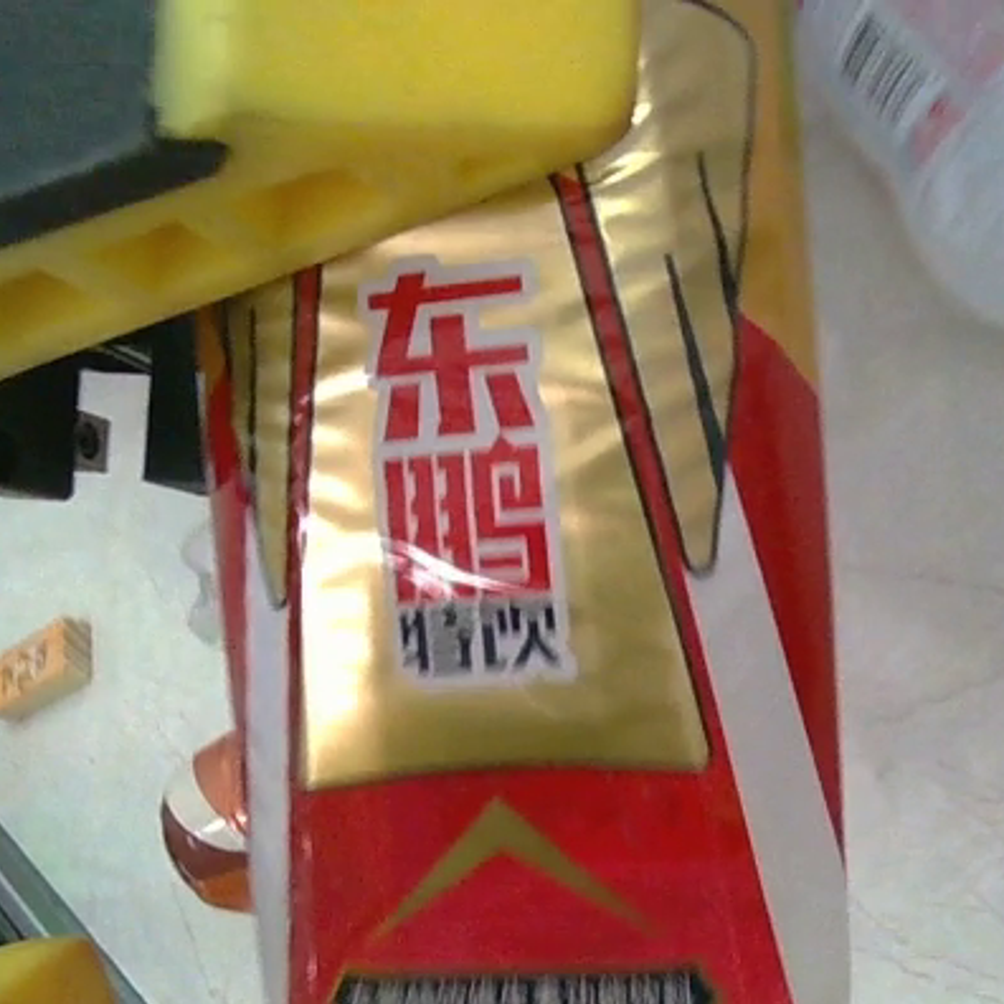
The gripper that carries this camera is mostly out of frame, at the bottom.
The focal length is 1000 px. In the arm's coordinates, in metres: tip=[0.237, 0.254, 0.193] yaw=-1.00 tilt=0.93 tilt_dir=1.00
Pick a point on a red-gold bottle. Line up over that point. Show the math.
Red-gold bottle: at (553, 637)
Going straight down, the gripper lands at: (604, 987)
Error right in the picture ≈ 0.006 m (as if seen from straight overhead; perspective puts the point's pixel left of the landing spot)
Error up in the picture ≈ 0.028 m
Picture right, in the arm's axes = (cos(yaw), sin(yaw)) = (cos(-1.00), sin(-1.00)) = (0.540, -0.841)
Picture up, in the arm's axes = (-sin(yaw), cos(yaw)) = (0.841, 0.540)
Move = error right × picture right + error up × picture up = 0.006 × (0.540, -0.841) + 0.028 × (0.841, 0.540) = (0.027, 0.010) m
New position = tip + move = (0.237, 0.254) + (0.027, 0.010) = (0.264, 0.264) m
Length of the move = √(0.027² + 0.010²) = 0.029 m
Lined up to begin with (within 0.02 m)? 0.029 ≥ 0.02, so no
